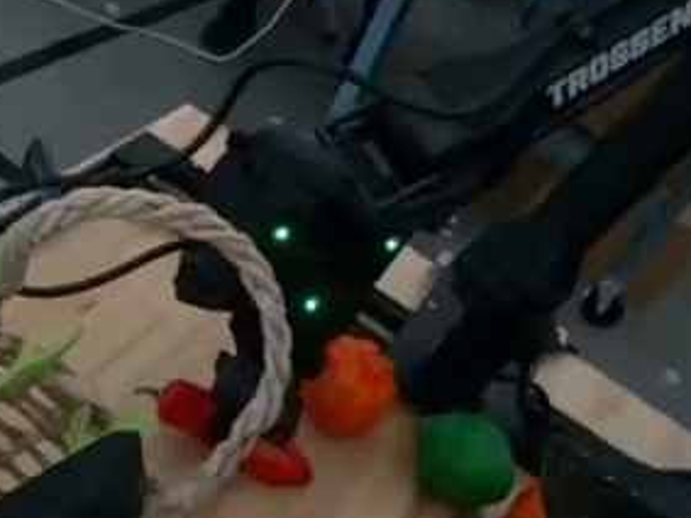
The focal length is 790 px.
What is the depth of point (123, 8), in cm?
271.1
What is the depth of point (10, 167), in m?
1.976
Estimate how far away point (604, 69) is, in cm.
42.3
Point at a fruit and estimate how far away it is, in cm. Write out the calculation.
Pixel: (462, 448)
Edges: (416, 460), (511, 460)
Size in the image = 511 − 416 = 95 px
Actual size ≈ 7.4 cm
Distance from the camera = focal length × actual size / size in the image = 790 × 7.4 / 95 = 61.5 cm
